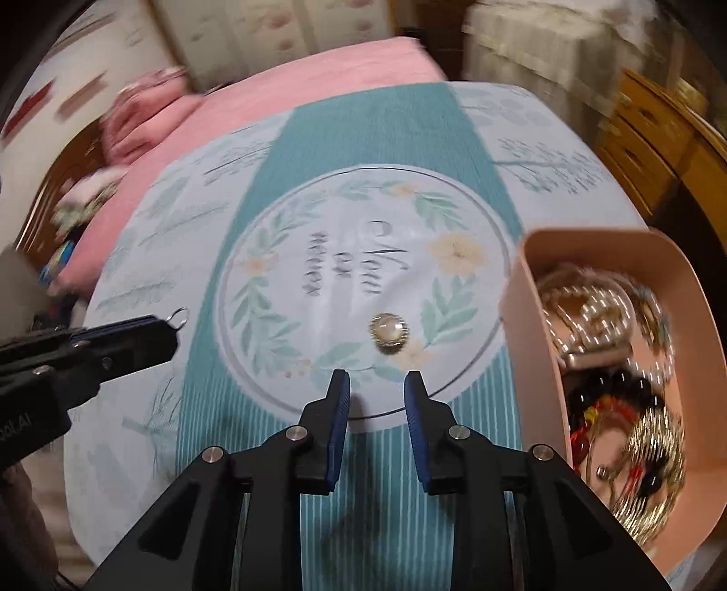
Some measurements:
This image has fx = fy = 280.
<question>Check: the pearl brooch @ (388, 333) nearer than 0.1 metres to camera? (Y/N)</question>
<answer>N</answer>
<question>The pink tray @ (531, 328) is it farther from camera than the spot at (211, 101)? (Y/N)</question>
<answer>N</answer>
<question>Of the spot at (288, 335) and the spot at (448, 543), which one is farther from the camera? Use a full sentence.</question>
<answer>Comparing the spot at (288, 335) and the spot at (448, 543), the more distant object is the spot at (288, 335).</answer>
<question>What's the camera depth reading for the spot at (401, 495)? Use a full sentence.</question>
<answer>From the viewpoint of this photo, the spot at (401, 495) is 0.110 metres away.</answer>
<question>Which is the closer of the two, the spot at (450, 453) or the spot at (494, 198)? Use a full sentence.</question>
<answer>Of the spot at (450, 453) and the spot at (494, 198), the one in front from the camera's view is the spot at (450, 453).</answer>
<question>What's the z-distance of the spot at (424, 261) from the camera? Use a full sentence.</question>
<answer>The z-distance from the camera to the spot at (424, 261) is 0.163 metres.</answer>
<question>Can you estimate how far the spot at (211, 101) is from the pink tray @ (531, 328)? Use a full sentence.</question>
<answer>The distance from the pink tray @ (531, 328) to the spot at (211, 101) is 2.134 metres.</answer>
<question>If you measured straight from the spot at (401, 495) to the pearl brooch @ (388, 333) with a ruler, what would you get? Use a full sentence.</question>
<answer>Measured point to point, the spot at (401, 495) and the pearl brooch @ (388, 333) are 0.083 metres apart.</answer>
